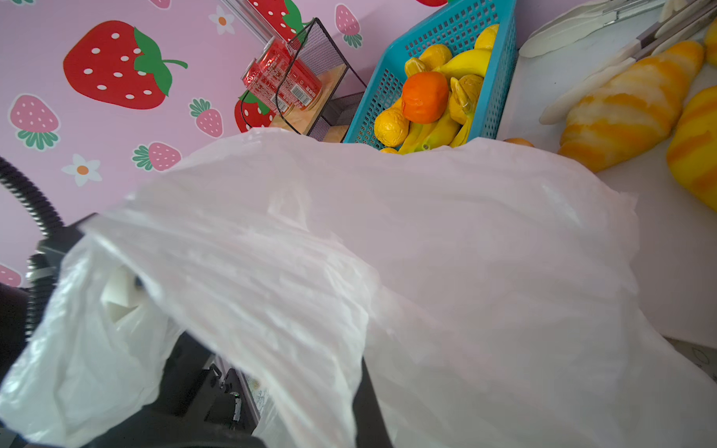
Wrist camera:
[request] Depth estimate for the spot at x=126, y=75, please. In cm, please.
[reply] 57.6 cm
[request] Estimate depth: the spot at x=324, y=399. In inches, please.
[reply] 2.9 in
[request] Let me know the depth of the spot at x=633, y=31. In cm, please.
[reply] 31.7 cm
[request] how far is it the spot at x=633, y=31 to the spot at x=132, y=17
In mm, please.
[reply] 898 mm
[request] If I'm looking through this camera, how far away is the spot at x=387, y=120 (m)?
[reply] 0.459 m
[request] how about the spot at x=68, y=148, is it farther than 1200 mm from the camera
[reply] Nope
